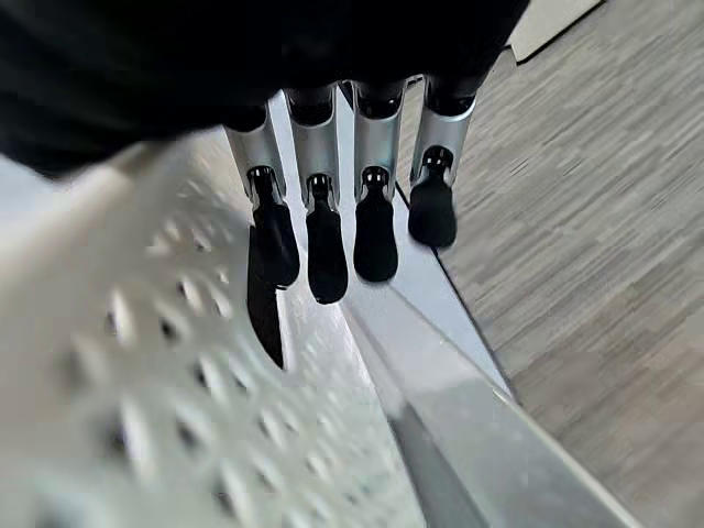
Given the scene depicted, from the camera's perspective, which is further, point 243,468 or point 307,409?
point 307,409

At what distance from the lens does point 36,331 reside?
0.079 meters

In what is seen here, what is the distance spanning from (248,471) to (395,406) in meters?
0.071

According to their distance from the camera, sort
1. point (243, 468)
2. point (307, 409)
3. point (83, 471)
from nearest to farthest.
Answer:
point (83, 471), point (243, 468), point (307, 409)

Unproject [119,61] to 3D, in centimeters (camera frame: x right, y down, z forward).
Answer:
(-3.8, -3.9, 6.1)

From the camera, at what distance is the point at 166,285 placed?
11.7 cm

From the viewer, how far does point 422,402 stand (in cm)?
13.9

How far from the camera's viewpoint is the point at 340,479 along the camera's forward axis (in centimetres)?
13.3

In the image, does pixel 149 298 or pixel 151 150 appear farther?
pixel 151 150

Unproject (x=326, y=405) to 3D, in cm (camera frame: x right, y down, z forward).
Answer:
(-0.4, 5.8, 15.9)

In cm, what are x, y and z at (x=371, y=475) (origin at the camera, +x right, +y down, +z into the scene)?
(1.6, 8.6, 15.2)

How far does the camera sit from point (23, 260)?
0.370 ft

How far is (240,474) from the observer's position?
0.093 metres

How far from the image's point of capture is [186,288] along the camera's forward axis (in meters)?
0.123

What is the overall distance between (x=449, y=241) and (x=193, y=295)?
0.292 feet

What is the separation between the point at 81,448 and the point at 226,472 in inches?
1.44

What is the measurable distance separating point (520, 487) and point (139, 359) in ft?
0.363

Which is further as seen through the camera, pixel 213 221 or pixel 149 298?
pixel 213 221

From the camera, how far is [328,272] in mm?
115

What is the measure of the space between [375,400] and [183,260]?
0.134 meters

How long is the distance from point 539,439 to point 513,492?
0.91 inches

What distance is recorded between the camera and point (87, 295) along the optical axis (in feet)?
0.317

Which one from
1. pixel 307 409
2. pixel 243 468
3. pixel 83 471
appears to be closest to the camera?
pixel 83 471
